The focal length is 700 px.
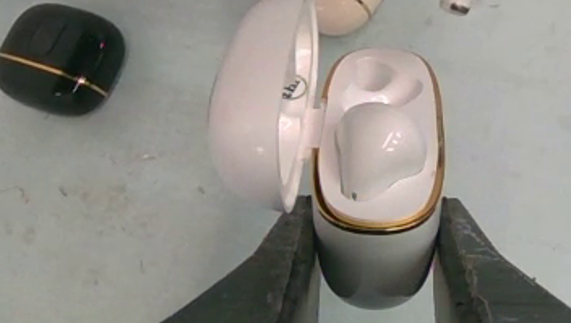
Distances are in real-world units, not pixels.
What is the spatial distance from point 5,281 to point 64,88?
3.14 inches

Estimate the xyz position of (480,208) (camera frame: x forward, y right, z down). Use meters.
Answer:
(0.228, 0.066, 0.016)

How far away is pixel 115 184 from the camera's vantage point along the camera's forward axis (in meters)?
0.290

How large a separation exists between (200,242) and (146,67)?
8.1 centimetres

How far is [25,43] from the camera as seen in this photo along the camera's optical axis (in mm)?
299

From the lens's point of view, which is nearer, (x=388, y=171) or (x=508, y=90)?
(x=388, y=171)

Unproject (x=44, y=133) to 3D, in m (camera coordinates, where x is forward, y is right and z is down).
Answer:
(0.312, -0.099, -0.012)

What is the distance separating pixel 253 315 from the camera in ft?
0.287

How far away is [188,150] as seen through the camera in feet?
0.921

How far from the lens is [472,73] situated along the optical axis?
24.2 centimetres

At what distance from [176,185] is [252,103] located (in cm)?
17.4

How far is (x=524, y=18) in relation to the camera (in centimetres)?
24.0

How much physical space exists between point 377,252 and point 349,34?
0.549ft

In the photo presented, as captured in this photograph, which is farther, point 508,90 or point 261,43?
point 508,90

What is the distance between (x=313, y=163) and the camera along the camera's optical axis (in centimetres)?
11.3

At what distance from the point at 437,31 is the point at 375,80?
14.2 centimetres

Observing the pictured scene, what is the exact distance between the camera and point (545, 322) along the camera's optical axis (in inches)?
3.12

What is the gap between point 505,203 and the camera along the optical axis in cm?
22.5

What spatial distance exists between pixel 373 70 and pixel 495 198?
12.2cm

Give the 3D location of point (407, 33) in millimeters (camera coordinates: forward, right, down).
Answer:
(257, 46, -48)
